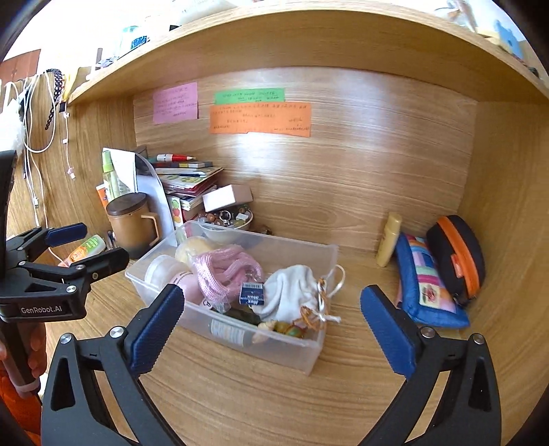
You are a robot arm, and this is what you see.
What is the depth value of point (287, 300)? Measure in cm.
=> About 22.1 centimetres.
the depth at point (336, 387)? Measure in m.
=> About 0.181 metres.
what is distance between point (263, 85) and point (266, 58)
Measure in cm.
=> About 6.7 centimetres.
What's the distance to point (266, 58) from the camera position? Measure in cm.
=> About 25.8 centimetres.
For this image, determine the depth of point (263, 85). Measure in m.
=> About 0.323 metres.
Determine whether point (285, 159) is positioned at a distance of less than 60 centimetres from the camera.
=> Yes.
